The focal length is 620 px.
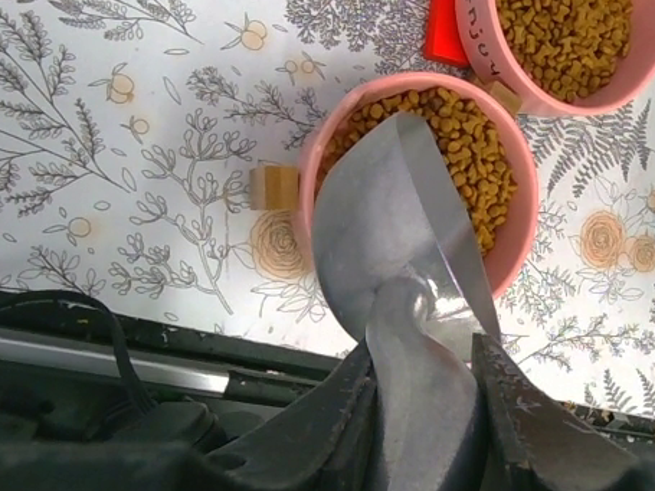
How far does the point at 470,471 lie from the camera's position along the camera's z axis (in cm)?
9.8

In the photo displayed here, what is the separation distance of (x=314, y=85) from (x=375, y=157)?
182 mm

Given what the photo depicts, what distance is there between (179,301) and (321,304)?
0.07m

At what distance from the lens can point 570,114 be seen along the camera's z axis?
32.2 centimetres

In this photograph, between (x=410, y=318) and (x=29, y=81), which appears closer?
(x=410, y=318)

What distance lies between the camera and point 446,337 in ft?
0.46

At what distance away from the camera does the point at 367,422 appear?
100 mm

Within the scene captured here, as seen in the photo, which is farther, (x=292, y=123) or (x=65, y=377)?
(x=292, y=123)

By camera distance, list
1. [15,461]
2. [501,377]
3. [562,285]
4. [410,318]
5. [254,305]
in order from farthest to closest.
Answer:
1. [562,285]
2. [254,305]
3. [410,318]
4. [501,377]
5. [15,461]

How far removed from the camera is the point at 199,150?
1.061 feet

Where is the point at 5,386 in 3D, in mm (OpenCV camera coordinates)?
(-141, 64, 303)

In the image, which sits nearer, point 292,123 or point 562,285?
point 292,123

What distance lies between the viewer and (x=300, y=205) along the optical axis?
28.9 centimetres

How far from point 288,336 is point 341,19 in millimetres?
172

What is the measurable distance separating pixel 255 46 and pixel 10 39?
105 mm

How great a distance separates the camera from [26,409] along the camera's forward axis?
0.31 metres

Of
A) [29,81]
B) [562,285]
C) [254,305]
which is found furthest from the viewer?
[562,285]

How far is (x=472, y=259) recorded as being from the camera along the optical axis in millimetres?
160

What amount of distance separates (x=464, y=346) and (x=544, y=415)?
0.05 metres

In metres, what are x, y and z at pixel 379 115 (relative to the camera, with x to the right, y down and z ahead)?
(0.027, -0.064, 0.309)

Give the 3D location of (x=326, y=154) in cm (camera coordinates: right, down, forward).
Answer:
(0.1, -4.3, 30.3)

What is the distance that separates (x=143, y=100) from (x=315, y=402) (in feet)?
0.82

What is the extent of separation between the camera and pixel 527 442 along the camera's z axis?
0.256 ft
